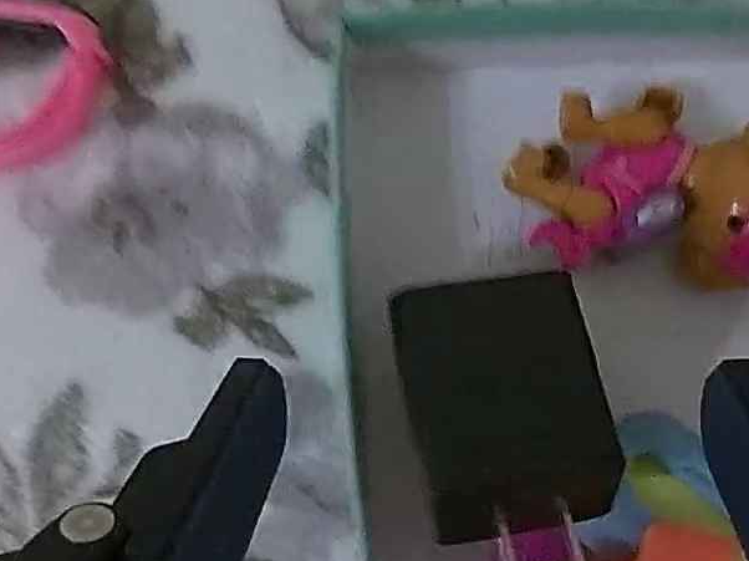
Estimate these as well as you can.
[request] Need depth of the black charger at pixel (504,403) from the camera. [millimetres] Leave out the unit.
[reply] 145
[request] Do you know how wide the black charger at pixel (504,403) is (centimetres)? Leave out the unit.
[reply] 3.9
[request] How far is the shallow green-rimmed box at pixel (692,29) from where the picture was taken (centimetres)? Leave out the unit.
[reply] 20.4
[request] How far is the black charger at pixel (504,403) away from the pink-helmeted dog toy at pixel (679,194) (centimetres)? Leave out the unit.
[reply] 6.8
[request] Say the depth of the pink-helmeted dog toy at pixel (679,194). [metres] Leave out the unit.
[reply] 0.180
